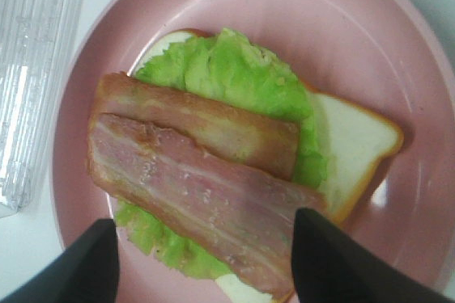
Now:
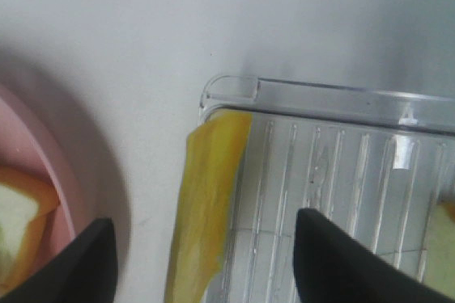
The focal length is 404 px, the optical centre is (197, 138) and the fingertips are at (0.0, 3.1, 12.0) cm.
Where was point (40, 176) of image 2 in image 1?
[386, 111]
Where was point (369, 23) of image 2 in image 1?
out of view
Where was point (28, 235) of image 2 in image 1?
[369, 173]
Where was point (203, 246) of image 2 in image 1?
out of view
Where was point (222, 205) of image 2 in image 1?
out of view
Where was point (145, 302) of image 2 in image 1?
out of view
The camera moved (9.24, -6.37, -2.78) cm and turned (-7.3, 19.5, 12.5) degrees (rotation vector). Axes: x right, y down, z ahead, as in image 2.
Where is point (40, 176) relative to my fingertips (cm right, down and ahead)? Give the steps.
Match in image 1: (386, 111)
Lens distortion: small
Without the rotation = (386, 111) rotated by (7.3, -19.5, -12.5) degrees = (225, 40)
Parallax in x = 225 - 40 = 185 px
Pixels from centre = 225 - 197 = 28 px
Depth = (focal length · move right - pixels from centre · move ahead) / parallax = (404 · 9.24 - 28 · (-2.78)) / 185 = (3732.96 - (-77.84)) / 185 = 3810.8 / 185 = 20.6 cm
Right of the camera = (x - centre x) · depth / focal length = (40 - 197) · 20.6 / 404 = -8.0 cm
Down from the camera = (y - centre y) · depth / focal length = (176 - 138) · 20.6 / 404 = 1.9 cm
From the fingertips = (right, down, depth) - fingertips = (-8.0, 1.9, 20.6) - (0.0, 3.1, 12.0) = (-8.0, -1.2, 8.6) cm
Is that point where the fingertips would close? no
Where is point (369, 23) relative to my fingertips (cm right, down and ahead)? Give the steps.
Match in image 1: out of view, so can't triangulate
Estimated depth ≈ 18.6 cm
Right of the camera = (x - centre x) · depth / focal length = (369 - 197) · 18.6 / 404 = 7.9 cm
Down from the camera = (y - centre y) · depth / focal length = (23 - 138) · 18.6 / 404 = -5.3 cm
From the fingertips = (right, down, depth) - fingertips = (7.9, -5.3, 18.6) - (0.0, 3.1, 12.0) = (7.9, -8.4, 6.6) cm
Is that point where the fingertips would close? no
